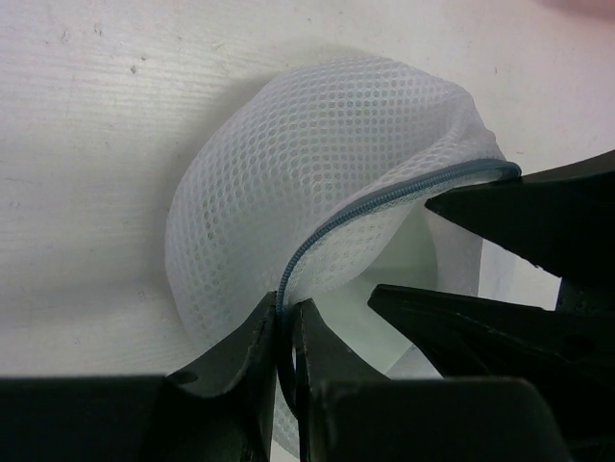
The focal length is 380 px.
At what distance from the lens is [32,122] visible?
143mm

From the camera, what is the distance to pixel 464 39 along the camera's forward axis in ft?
0.86

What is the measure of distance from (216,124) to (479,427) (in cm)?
17.6

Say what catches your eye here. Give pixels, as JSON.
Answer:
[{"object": "zipper band", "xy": [384, 197]}]

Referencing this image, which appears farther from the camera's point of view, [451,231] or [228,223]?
[451,231]

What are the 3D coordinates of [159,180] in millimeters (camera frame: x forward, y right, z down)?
(173, -71, -25)

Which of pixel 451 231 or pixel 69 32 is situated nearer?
pixel 69 32

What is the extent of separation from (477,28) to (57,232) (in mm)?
291

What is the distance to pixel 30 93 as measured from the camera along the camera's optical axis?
140 mm

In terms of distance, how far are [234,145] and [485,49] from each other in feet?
0.75

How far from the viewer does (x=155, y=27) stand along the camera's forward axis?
15.8cm

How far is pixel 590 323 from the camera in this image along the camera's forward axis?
0.354ft

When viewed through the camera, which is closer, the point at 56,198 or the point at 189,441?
the point at 189,441

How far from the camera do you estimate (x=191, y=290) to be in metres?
0.16

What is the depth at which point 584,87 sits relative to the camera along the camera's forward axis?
37.1 cm

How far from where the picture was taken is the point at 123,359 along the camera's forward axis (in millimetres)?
182

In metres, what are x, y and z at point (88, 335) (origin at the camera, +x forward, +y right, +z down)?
(0.171, -0.104, 0.047)

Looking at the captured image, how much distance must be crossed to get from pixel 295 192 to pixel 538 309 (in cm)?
9.3
